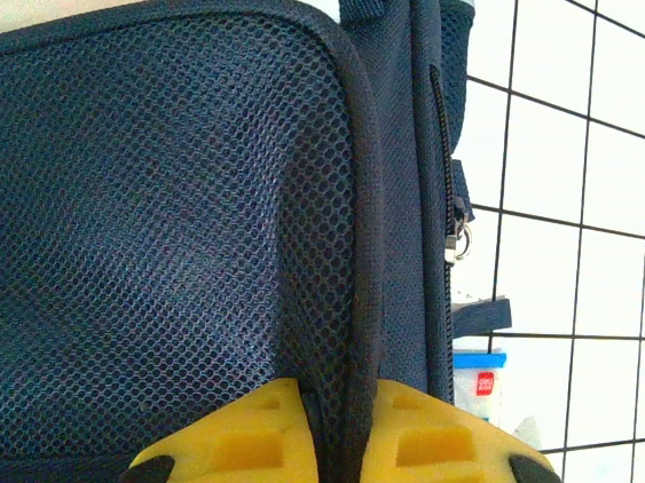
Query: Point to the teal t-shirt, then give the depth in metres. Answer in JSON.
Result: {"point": null, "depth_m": null}
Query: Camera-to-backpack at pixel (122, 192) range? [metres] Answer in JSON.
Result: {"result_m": 0.090}
